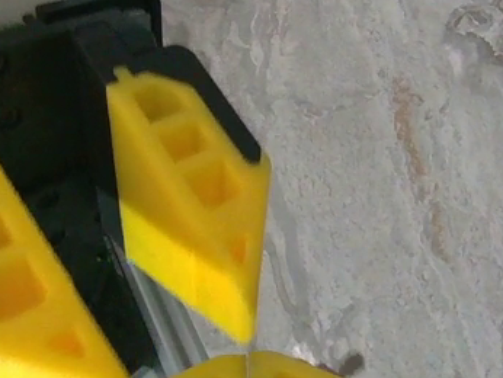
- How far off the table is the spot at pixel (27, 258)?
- Around 26.5cm
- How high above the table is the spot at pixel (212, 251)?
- Around 23.7cm
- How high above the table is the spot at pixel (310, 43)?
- Around 0.0cm
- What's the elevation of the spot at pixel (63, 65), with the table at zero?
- Around 25.0cm
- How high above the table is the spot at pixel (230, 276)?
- Around 23.5cm
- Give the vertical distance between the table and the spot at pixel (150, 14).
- Around 22.8cm
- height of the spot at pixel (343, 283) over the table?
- Around 0.0cm
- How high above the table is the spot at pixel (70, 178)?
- Around 22.8cm
